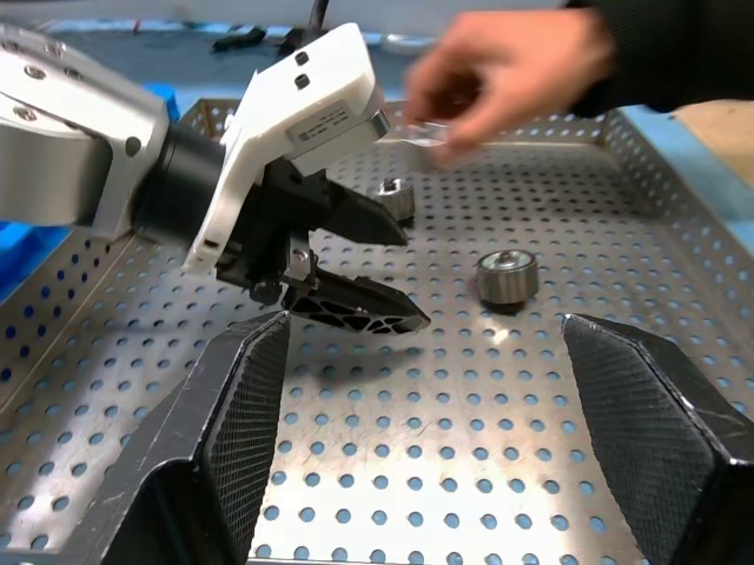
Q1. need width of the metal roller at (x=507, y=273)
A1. About 3.4 cm.

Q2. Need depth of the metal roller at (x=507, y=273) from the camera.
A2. About 26.2 cm.

